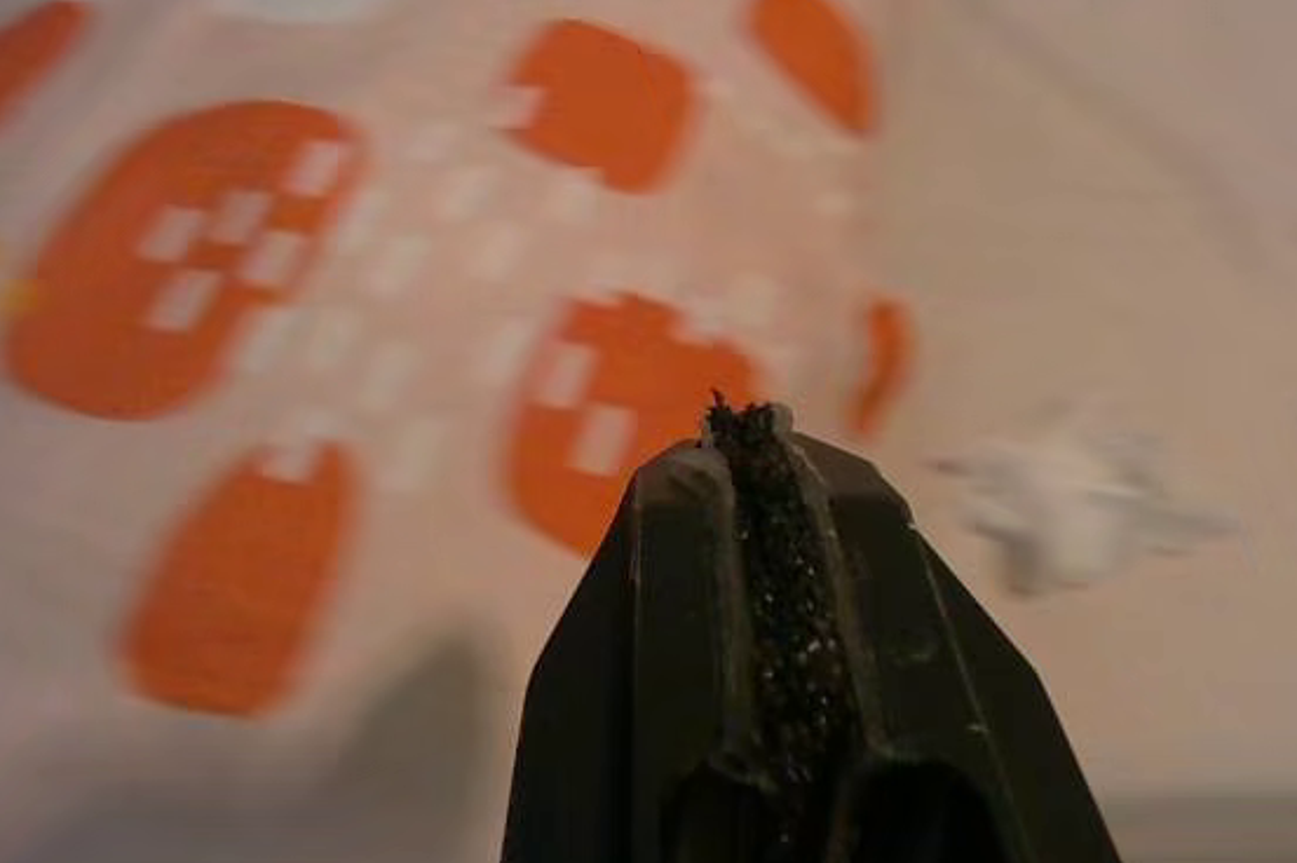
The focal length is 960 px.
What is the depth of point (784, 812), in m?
0.062
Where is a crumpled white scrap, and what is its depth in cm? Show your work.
Location: (1058, 505)
Edges: (1058, 419), (1110, 570)
Apparent span = √((1110 - 1058)² + (570 - 419)²) = 160 px
Physical span ≈ 6.2 cm
Depth = focal length × physical span / apparent span = 960 × 6.2 / 160 = 37.2 cm
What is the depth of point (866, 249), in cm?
29.7
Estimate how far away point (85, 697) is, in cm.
18.5
